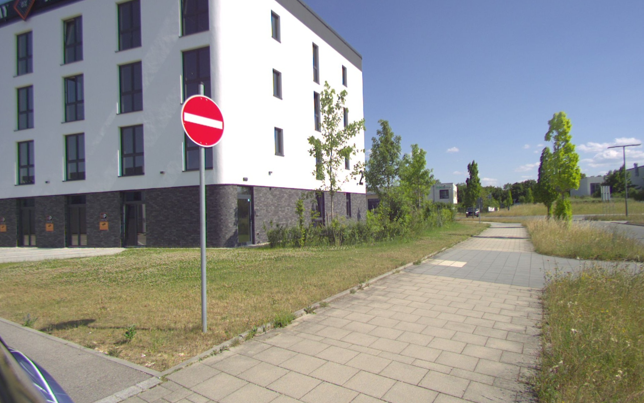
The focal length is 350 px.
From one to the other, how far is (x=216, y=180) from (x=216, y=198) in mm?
806

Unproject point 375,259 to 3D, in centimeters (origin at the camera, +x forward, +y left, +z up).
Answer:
(981, -149, -156)

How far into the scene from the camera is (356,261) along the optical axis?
9.31m

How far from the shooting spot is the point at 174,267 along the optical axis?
32.8ft

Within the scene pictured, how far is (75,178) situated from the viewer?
1985cm

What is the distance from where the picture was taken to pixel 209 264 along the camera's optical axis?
1033cm

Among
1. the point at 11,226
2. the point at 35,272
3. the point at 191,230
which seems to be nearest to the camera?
the point at 35,272

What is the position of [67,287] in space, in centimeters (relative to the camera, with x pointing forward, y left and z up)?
(788, 568, -185)

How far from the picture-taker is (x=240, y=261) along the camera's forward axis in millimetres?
10318

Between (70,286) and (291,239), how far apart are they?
7.72 meters

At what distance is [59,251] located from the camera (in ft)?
61.1

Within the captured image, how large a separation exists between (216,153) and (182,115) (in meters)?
12.7

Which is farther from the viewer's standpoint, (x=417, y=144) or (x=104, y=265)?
(x=417, y=144)

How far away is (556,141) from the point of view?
1742 centimetres

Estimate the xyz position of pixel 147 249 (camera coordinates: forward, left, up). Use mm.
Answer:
(17573, 8666, -2296)

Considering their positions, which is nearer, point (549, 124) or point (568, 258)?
point (568, 258)

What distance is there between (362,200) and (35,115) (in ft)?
73.6

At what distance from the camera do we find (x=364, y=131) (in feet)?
49.4

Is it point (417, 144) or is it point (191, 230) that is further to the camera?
point (417, 144)

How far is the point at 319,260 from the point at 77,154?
1723cm

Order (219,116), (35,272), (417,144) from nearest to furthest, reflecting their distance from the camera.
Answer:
1. (219,116)
2. (35,272)
3. (417,144)

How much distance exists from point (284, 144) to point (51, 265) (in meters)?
12.0

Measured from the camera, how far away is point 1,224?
2140cm
